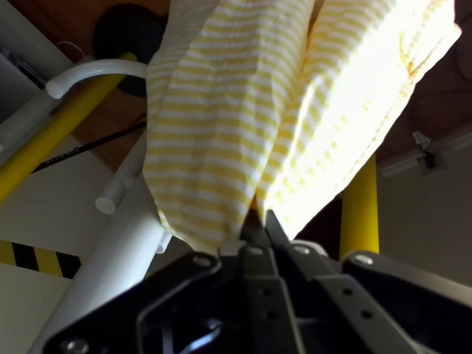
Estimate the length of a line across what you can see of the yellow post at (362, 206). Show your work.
Physical size ≈ 6.6 cm
Opposite edges: (342, 208), (377, 206)
Size in the image = √((377 - 342)² + (208 - 206)²) = 35 px
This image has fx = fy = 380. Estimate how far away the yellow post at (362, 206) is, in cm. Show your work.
Distance = focal length × physical size / size in the image = 380 × 6.6 / 35 = 71.7 cm
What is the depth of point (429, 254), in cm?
108.8
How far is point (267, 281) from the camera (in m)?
0.103
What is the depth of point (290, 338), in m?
0.078
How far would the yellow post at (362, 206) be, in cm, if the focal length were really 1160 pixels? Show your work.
Distance = focal length × physical size / size in the image = 1160 × 6.6 / 35 = 218.7 cm
